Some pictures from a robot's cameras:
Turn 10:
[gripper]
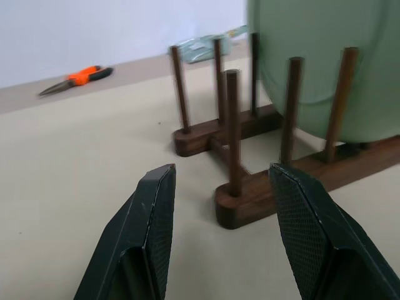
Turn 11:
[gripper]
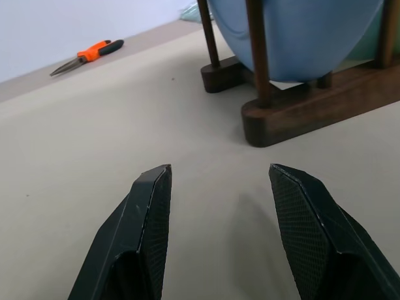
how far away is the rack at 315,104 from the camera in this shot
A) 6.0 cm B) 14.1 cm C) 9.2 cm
B)
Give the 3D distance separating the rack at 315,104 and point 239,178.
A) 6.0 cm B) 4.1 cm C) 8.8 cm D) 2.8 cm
A)
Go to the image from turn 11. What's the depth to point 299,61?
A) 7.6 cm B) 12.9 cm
B)
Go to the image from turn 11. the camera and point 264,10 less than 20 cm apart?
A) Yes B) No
A)
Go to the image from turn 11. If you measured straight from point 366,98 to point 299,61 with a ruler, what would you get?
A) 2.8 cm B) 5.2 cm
B)
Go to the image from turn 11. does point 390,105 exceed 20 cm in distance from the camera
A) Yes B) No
B)
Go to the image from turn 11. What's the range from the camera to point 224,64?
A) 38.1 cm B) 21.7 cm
B)
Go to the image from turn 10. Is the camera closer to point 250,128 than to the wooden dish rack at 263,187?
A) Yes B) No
B)
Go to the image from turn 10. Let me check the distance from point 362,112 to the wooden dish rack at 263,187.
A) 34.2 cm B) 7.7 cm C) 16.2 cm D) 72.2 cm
B)
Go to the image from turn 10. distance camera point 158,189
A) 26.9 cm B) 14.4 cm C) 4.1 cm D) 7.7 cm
D)
